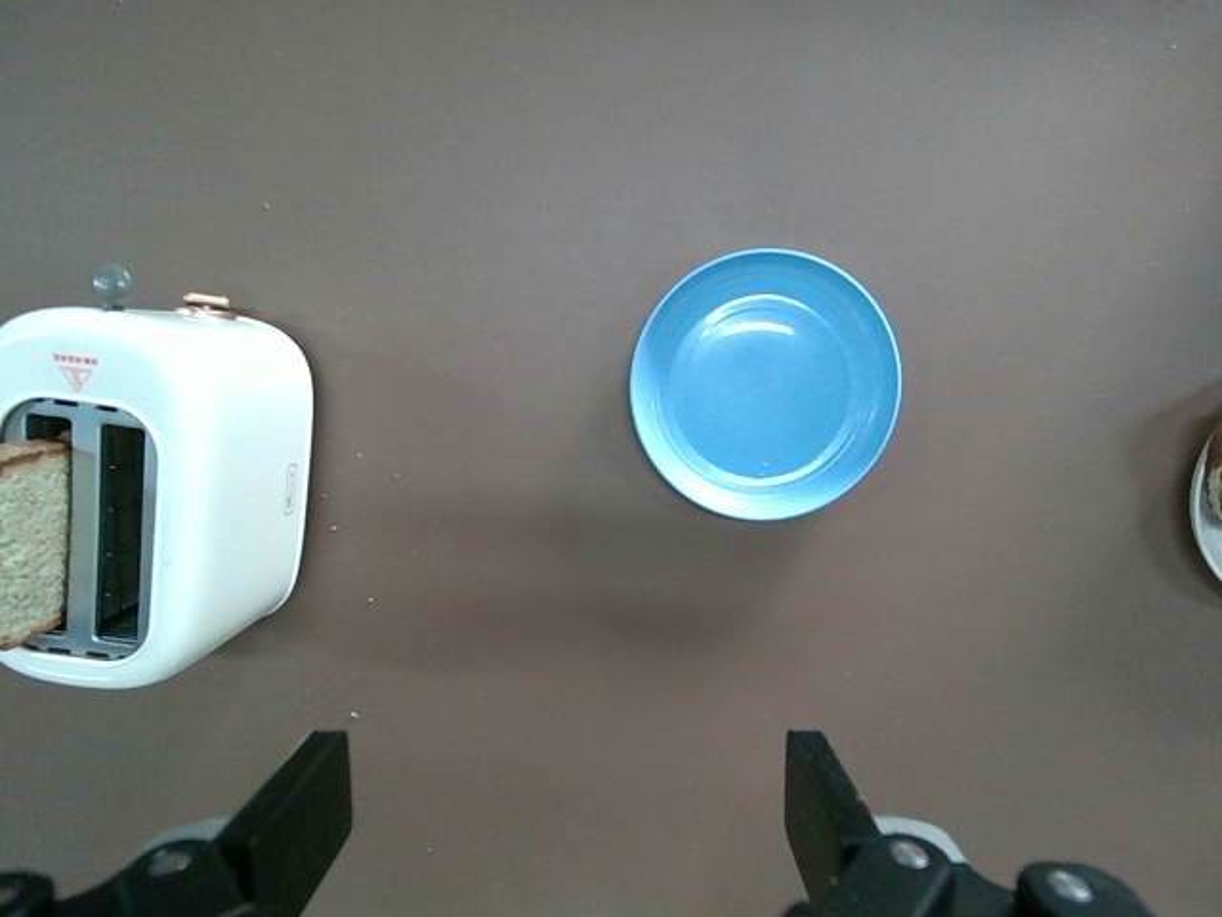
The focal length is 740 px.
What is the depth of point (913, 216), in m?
0.546
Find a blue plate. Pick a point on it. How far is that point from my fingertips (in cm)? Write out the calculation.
Where the fingertips would meet: pixel (570, 746), depth ≈ 16.4 cm
Blue plate: pixel (766, 363), depth ≈ 55.5 cm
Forward = object depth − fingertip depth = 55.5 − 16.4 = 39.1 cm
Right of the fingertips ≈ 12.2 cm
Down from the fingertips ≈ -13.9 cm
Straight-line distance = √(forward² + right² + down²) = √(39.1² + 12.2² + (-13.9)²) = 43.3 cm
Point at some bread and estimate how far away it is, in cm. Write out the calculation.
Position in the image: (35, 467)
Edges: (35, 442), (35, 635)
Size in the image = 635 − 442 = 193 px
Real size ≈ 11.0 cm
Distance = focal length × real size ÷ size in the image = 740 × 11.0 ÷ 193 = 42.2 cm
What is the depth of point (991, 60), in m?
0.529
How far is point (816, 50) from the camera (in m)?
0.530
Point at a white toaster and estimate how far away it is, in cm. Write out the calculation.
Position in the image: (184, 405)
Edges: (156, 312), (156, 681)
Size in the image = 681 − 312 = 369 px
Real size ≈ 21.6 cm
Distance = focal length × real size ÷ size in the image = 740 × 21.6 ÷ 369 = 43.3 cm
